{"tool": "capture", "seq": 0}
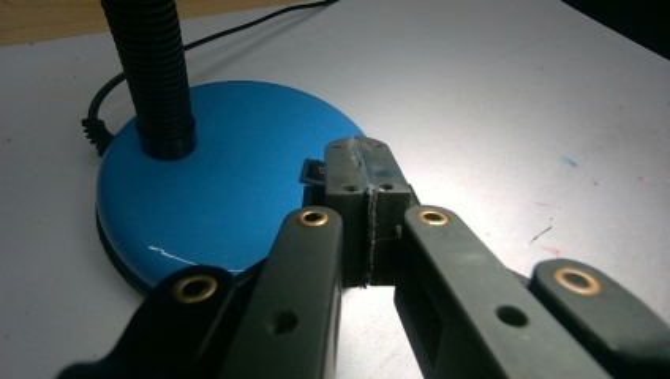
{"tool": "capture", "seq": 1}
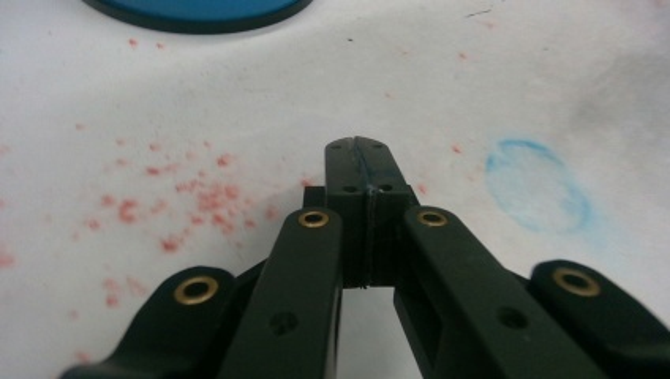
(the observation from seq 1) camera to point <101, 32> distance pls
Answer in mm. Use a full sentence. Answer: Point <101, 32> is at a depth of 161 mm.
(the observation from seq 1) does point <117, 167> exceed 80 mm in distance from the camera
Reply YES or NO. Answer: YES.
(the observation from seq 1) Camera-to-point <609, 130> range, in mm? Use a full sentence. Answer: Point <609, 130> appears at a camera distance of 176 mm.
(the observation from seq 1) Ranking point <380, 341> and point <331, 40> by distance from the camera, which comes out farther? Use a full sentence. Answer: Between point <380, 341> and point <331, 40>, the more distant from the lens is point <331, 40>.
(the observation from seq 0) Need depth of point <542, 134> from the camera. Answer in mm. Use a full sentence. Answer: From where the picture was taken, point <542, 134> is about 277 mm away.
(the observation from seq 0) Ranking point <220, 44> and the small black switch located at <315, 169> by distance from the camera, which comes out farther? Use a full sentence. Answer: Of point <220, 44> and the small black switch located at <315, 169>, the more distant from the viewpoint is point <220, 44>.
